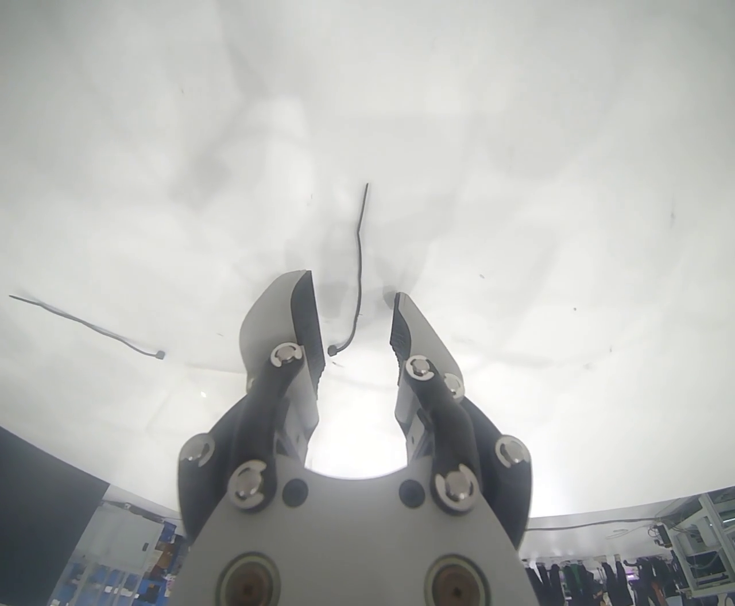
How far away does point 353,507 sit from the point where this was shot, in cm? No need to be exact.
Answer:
6 cm.
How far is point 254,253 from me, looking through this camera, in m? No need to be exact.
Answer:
0.12 m.
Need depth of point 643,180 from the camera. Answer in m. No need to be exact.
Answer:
0.09 m.
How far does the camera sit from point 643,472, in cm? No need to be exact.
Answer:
25 cm.
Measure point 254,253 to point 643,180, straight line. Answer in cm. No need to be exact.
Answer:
15 cm.
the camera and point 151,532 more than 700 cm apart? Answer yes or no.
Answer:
No.
